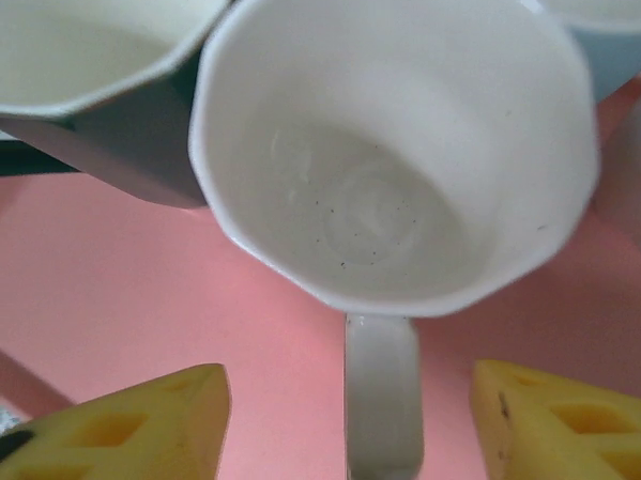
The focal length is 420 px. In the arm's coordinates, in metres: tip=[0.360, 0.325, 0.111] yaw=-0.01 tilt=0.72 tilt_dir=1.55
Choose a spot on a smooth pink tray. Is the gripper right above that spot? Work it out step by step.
Smooth pink tray: pixel (108, 289)
Where the gripper would land: (350, 382)
Error right in the picture ~ -0.105 m
Error up in the picture ~ 0.034 m
Picture right, in the arm's axes = (cos(yaw), sin(yaw)) = (cos(-0.01), sin(-0.01)) = (1.000, -0.010)
Picture up, in the arm's axes = (-sin(yaw), cos(yaw)) = (0.010, 1.000)
Move = error right * picture right + error up * picture up = -0.105 * (1.000, -0.010) + 0.034 * (0.010, 1.000) = (-0.105, 0.035) m
Goal = tip + move = (0.360, 0.325) + (-0.105, 0.035) = (0.255, 0.360) m
Length of the move = sqrt((-0.105)**2 + 0.035**2) = 0.111 m
Lined up (within 0.02 m)? 0.111 >= 0.02, so no
